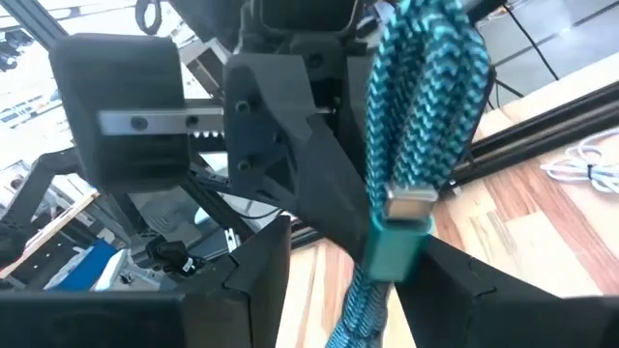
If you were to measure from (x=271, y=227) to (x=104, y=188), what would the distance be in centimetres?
8.9

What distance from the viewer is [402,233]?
0.242 ft

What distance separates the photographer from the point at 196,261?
2.530ft

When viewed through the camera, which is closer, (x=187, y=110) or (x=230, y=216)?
(x=187, y=110)

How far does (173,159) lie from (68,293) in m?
0.114

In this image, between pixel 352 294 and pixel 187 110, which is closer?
pixel 352 294

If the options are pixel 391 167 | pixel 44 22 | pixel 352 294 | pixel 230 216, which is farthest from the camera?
pixel 230 216

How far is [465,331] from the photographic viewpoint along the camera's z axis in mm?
61

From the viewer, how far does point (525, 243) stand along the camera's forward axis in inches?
14.56

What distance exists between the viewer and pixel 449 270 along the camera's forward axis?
6.8cm

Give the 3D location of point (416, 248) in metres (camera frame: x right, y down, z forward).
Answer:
(0.027, 0.019, 0.078)

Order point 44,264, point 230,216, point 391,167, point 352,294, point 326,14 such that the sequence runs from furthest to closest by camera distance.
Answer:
point 44,264 > point 230,216 > point 326,14 > point 352,294 > point 391,167

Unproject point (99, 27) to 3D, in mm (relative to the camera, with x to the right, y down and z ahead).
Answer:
(-2107, -1476, 3079)

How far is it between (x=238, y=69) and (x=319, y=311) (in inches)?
17.32

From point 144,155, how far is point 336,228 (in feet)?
0.311

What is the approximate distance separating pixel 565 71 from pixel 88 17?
12.844ft

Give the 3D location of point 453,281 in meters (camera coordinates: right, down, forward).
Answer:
(0.030, 0.022, 0.065)

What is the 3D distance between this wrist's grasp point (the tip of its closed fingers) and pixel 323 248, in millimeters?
492

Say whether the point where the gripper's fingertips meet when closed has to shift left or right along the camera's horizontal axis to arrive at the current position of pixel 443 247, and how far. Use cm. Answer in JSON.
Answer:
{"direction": "right", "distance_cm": 2.4}

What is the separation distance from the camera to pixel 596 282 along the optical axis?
300mm

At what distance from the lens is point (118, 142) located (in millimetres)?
130

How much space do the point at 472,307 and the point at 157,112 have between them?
0.421 ft

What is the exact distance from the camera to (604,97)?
0.444m

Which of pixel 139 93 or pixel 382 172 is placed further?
pixel 139 93

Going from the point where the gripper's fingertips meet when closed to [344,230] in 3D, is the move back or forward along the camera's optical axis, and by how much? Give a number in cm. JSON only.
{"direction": "back", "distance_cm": 2.1}

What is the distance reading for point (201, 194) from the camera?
583 mm

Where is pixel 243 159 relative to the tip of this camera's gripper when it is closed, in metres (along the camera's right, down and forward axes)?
(-0.037, -0.025, 0.016)
